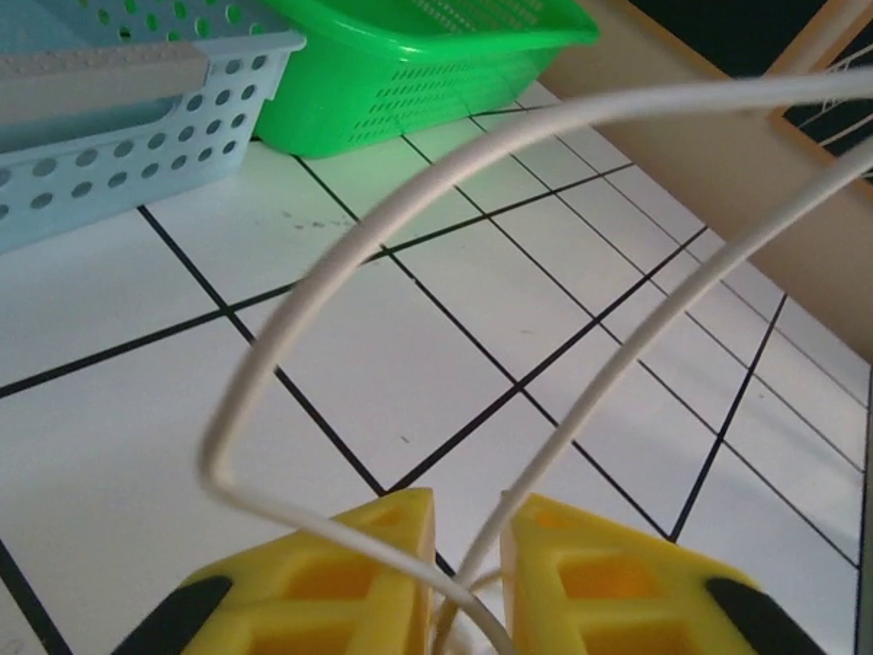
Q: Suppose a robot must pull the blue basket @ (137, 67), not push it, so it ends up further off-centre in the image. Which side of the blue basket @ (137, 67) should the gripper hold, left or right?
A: left
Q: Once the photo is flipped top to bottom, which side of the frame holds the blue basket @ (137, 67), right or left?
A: left
